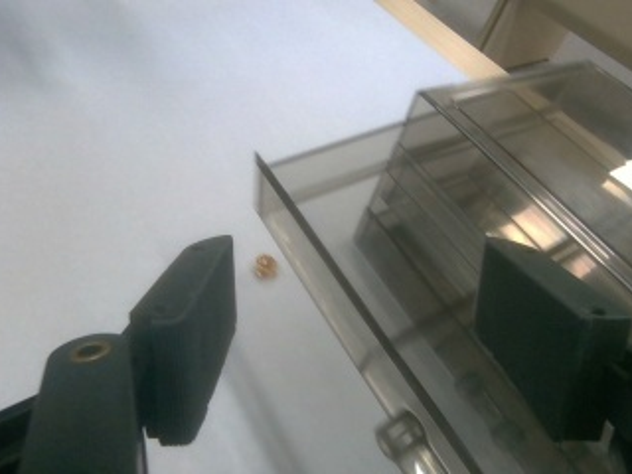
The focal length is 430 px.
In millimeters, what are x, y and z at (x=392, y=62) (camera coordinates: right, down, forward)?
(72, -167, 408)

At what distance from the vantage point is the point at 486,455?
19.6 centimetres

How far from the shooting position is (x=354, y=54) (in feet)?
1.322

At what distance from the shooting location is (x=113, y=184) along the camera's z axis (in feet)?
0.844

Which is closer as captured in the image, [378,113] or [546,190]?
[546,190]

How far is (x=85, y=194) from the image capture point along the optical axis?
0.819 feet

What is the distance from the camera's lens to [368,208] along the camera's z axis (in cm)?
24.0

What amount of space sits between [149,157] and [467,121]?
0.197 m

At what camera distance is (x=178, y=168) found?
0.903 feet

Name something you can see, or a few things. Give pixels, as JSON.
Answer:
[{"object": "box wall", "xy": [344, 287]}]

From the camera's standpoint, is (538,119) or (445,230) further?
(538,119)

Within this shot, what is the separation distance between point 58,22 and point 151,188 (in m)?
0.199

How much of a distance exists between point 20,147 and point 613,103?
34.4 cm

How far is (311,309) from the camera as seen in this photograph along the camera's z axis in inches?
9.11

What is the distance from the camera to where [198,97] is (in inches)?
12.66

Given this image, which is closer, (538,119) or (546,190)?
(546,190)

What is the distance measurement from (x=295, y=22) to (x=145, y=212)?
27.2cm

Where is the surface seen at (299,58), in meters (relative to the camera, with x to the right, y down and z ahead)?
(-0.015, -0.159, 0.382)
